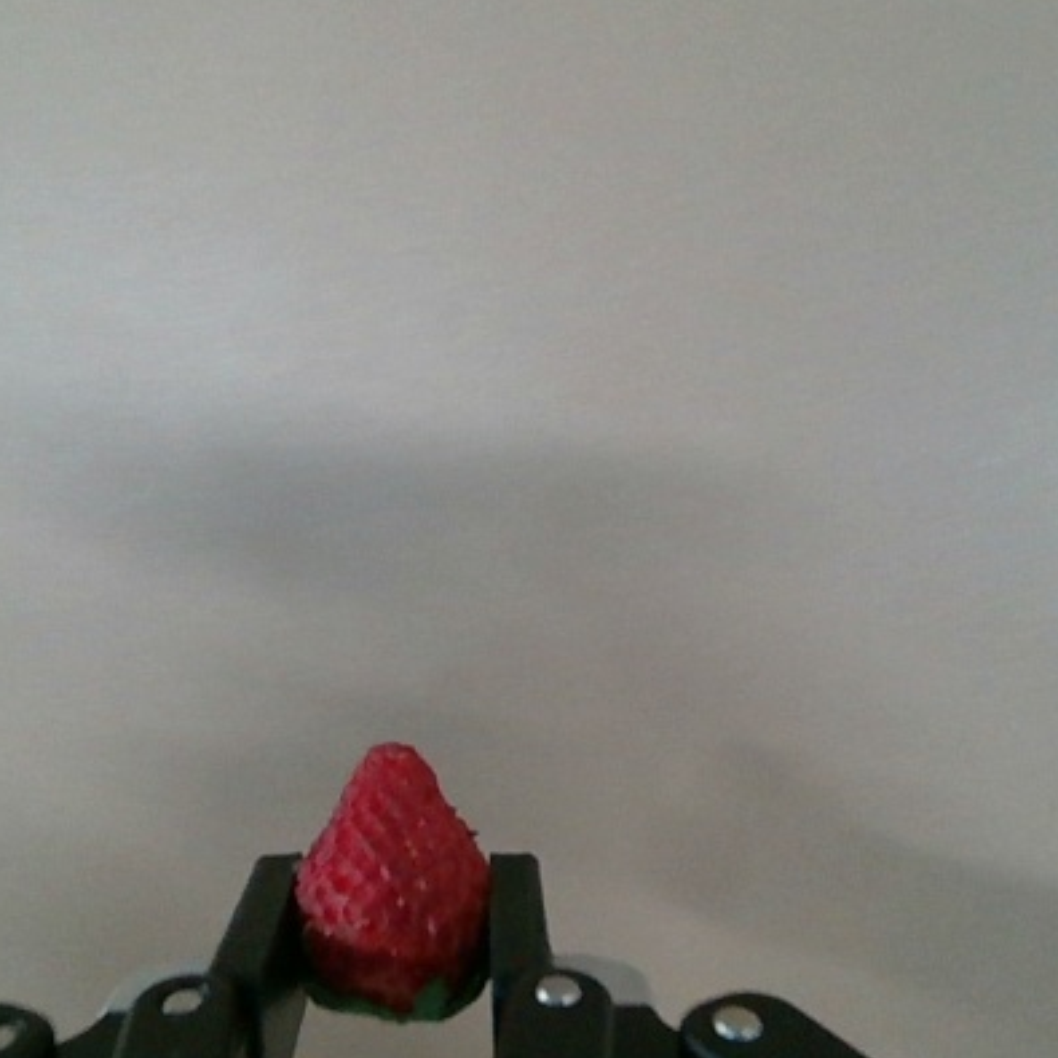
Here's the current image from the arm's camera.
Q: In the real world, how wide is the strawberry? Use a full sentence.
A: The estimated width of the strawberry is 2.8 cm.
Q: Work out how far the strawberry is from the camera's viewpoint. Use a full sentence.
A: Seen from the camera, the strawberry lies at a depth of 14.1 cm.
